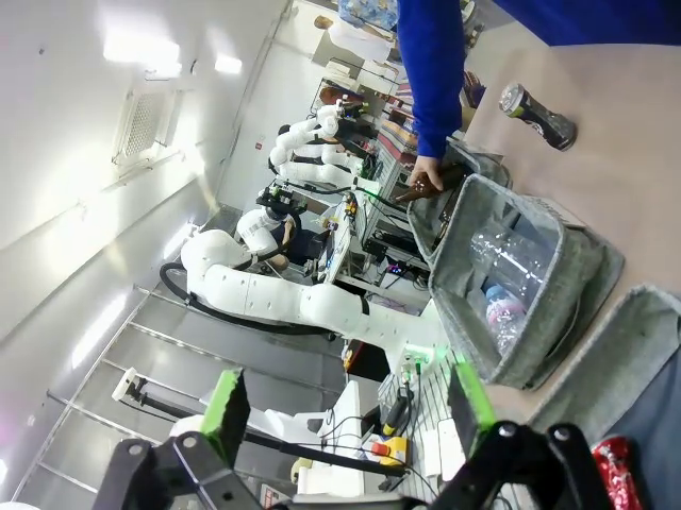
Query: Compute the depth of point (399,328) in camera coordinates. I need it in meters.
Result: Roughly 1.01 m
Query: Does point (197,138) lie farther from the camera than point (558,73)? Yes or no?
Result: Yes
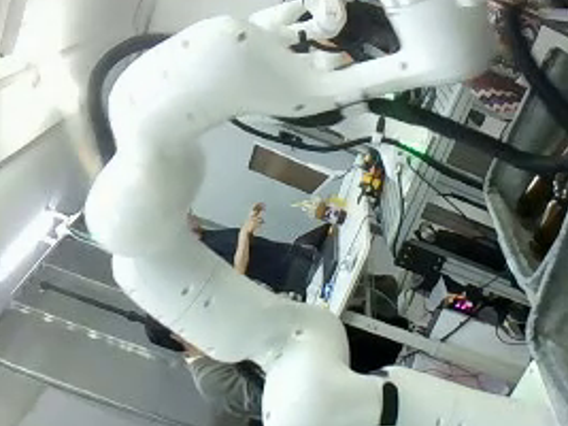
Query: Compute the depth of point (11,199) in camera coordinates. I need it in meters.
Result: Roughly 4.24 m
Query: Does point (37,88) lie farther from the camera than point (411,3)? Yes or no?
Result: Yes
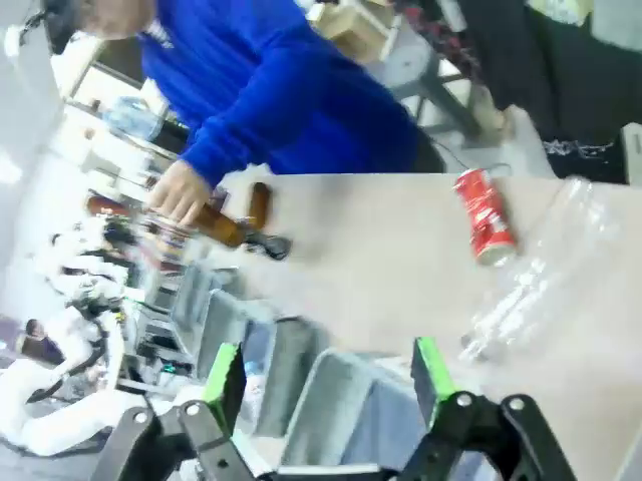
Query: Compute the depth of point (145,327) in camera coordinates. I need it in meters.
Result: Roughly 2.19 m
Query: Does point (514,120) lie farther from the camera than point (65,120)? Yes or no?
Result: No
